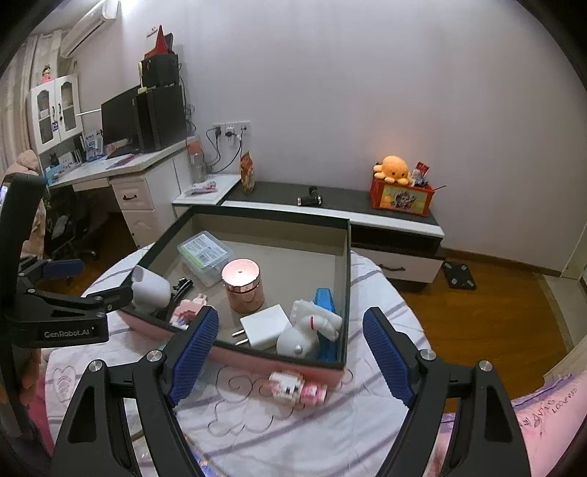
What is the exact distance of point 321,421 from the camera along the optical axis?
0.561 feet

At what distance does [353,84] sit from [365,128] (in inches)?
10.37

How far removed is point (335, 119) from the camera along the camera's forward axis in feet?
3.48

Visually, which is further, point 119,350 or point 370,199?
point 370,199

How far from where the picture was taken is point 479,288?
1.14 meters

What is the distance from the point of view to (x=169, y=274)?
322 mm

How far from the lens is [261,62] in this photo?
90.6 cm

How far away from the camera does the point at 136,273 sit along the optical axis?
25.0cm

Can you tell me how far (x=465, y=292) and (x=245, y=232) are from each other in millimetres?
1473

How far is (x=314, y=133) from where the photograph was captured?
113.5 centimetres

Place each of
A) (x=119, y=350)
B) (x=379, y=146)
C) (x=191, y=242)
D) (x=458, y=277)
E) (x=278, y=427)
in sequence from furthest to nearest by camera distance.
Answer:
1. (x=458, y=277)
2. (x=379, y=146)
3. (x=191, y=242)
4. (x=119, y=350)
5. (x=278, y=427)

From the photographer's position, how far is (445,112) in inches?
33.70

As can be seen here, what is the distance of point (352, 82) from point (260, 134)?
60.8 cm

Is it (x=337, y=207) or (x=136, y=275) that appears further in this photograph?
(x=337, y=207)

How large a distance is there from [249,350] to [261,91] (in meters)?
1.29

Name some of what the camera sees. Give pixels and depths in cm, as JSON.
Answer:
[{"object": "rose-gold canister", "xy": [243, 284], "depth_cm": 24.0}, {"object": "dark-rimmed pink box", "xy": [347, 279], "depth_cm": 25.6}, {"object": "white charger", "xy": [266, 327], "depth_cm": 23.1}, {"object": "pink brick toy", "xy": [297, 389], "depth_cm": 16.9}, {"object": "white figurine", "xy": [310, 328], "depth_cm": 19.6}, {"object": "low dark cabinet", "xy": [367, 209], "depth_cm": 110.3}]

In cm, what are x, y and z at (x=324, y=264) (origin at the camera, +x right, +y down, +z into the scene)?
(5.4, 1.9, 34.2)

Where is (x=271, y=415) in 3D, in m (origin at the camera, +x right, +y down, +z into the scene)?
(-0.017, 0.159, 0.177)
